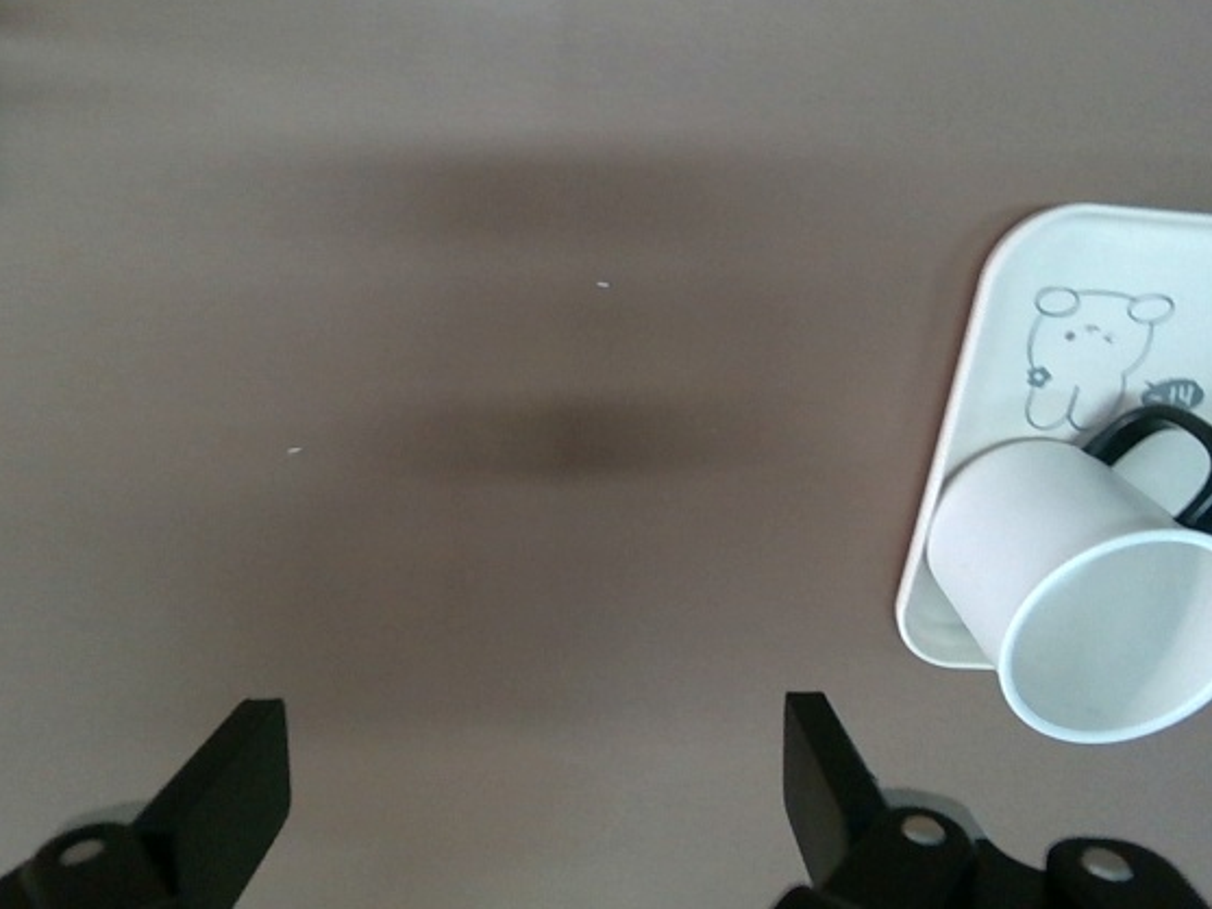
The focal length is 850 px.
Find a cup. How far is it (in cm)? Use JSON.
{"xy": [1112, 614], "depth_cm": 36.6}
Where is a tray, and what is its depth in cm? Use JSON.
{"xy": [1112, 309], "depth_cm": 34.3}
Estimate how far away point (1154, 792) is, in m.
0.453
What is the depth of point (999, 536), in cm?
32.2
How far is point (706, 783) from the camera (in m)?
0.433
